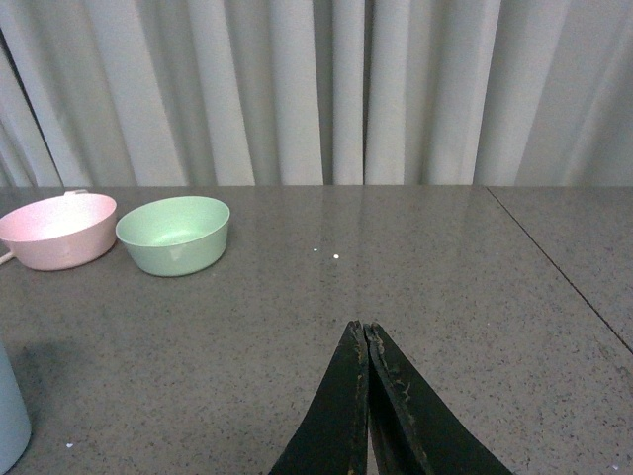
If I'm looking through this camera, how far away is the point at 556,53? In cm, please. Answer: Estimated at 52.5 cm.
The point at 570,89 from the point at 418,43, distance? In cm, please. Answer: Best guess: 23.2 cm.
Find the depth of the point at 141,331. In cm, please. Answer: 33.8 cm.
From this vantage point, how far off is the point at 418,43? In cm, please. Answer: The point at 418,43 sits about 51.9 cm away.
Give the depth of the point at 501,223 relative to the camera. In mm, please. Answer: The point at 501,223 sits about 504 mm away.
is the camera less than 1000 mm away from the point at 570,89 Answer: yes
